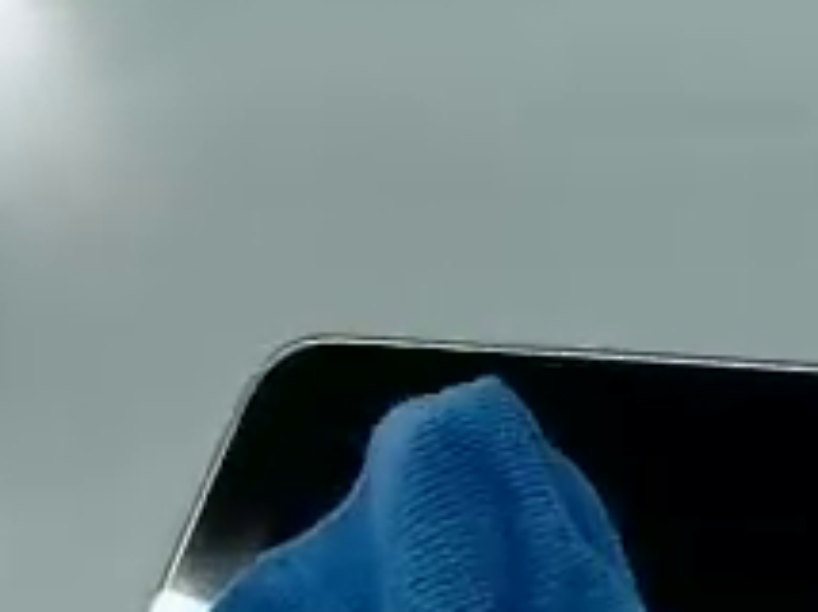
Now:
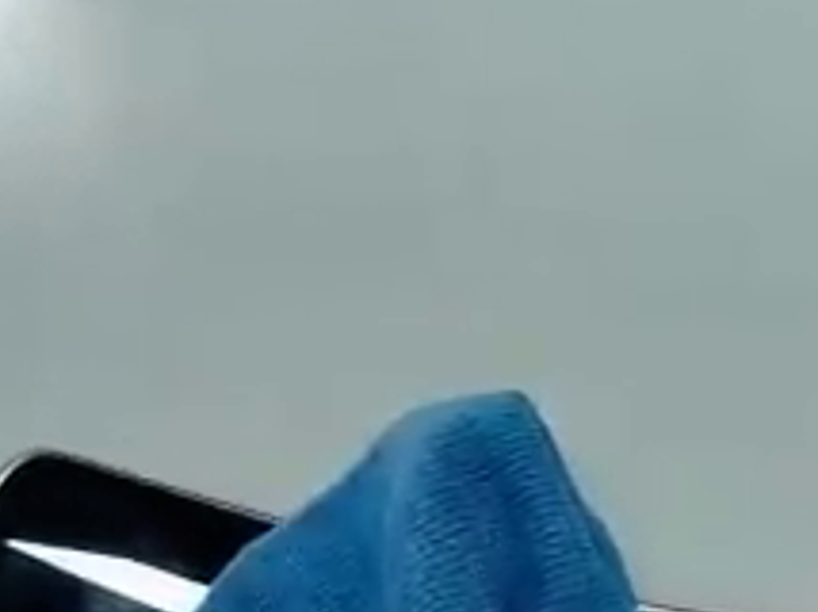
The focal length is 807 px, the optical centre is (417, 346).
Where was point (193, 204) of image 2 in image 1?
[414, 125]
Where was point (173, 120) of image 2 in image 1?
[363, 63]
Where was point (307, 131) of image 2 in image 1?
[514, 59]
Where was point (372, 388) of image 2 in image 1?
[661, 244]
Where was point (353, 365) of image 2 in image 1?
[636, 229]
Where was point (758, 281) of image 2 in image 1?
out of view
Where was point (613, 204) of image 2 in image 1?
out of view
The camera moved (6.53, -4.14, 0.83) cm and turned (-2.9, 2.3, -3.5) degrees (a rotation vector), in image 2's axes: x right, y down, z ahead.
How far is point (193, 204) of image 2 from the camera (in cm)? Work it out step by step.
Same point in image 1: (414, 125)
Lens distortion: too large to triangulate
Depth by eye ≈ 24.7 cm
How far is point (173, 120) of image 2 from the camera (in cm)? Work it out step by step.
Same point in image 1: (363, 63)
Lens distortion: too large to triangulate
Depth by eye ≈ 28.1 cm
